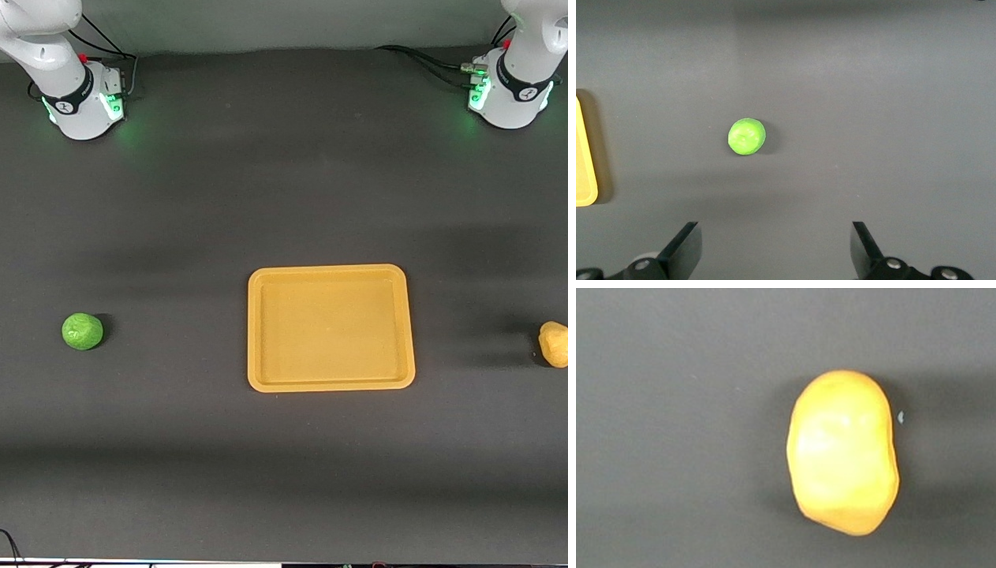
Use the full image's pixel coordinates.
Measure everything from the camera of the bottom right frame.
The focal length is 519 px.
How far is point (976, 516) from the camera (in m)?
0.33
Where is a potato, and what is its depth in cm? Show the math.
Position in the image: (843, 452)
Endpoints: (832, 371), (850, 535)
Apparent span = √((850 - 832)² + (535 - 371)²) = 165 px
True span ≈ 9.0 cm
Distance from the camera = focal length × true span / apparent span = 519 × 9.0 / 165 = 28.3 cm
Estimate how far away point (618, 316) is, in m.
0.30
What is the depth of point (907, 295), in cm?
29.7
